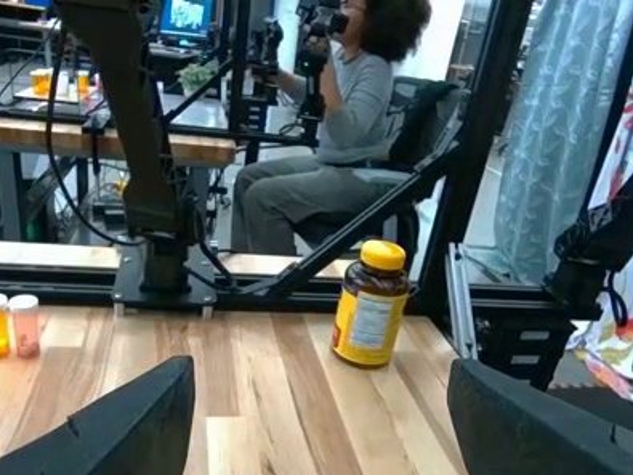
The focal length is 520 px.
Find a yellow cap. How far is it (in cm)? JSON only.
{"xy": [383, 255], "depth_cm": 55.0}
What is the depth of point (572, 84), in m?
2.47
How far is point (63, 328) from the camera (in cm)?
58.7
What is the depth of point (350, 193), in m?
1.50
